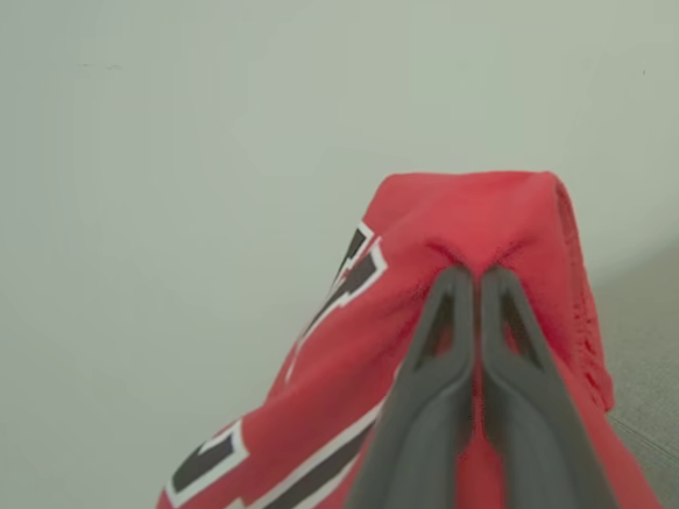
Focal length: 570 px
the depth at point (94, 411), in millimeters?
536 mm

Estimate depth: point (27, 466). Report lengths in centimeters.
52.7 cm

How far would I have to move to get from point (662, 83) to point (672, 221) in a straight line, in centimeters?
27.9 cm

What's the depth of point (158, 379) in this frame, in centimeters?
55.1 cm

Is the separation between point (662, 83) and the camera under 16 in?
no

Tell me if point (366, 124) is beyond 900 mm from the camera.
no

